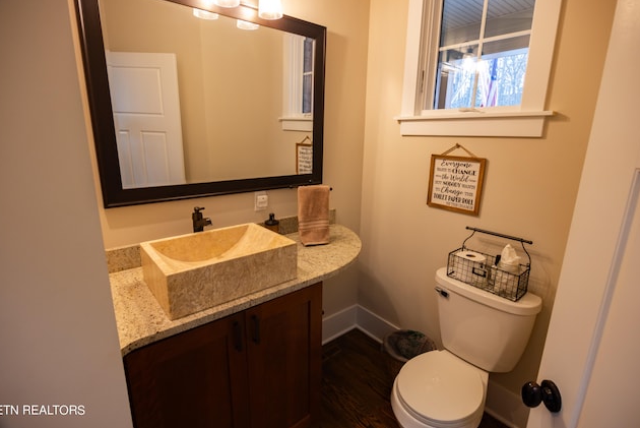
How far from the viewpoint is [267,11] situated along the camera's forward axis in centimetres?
136

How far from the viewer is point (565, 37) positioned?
3.97 ft

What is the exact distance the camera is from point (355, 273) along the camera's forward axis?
2.27m

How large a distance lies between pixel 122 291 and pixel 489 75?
1849 millimetres

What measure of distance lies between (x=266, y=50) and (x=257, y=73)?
122mm

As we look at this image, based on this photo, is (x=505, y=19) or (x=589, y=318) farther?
(x=505, y=19)

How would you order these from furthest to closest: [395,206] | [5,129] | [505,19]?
1. [395,206]
2. [505,19]
3. [5,129]

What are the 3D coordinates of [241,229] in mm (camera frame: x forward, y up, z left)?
(1416, -70, 365)

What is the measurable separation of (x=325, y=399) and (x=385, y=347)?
47 cm

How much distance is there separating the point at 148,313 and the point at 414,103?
162 cm

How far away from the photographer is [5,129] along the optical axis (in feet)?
1.31

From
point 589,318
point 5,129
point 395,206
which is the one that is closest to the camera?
point 5,129

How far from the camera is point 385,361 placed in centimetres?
193

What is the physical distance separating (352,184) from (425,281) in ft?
2.52

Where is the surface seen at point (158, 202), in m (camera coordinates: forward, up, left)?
(1.31, 0.05, 0.69)

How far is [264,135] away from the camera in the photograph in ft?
5.30

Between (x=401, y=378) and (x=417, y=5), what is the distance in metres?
1.87

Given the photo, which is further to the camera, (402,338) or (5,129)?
(402,338)

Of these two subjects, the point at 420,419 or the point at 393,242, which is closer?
the point at 420,419

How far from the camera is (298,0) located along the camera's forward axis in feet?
5.16

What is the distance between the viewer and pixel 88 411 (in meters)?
0.55

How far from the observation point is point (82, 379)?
533 millimetres

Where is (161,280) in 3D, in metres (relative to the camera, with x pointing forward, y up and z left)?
(0.93, -0.20, 0.49)
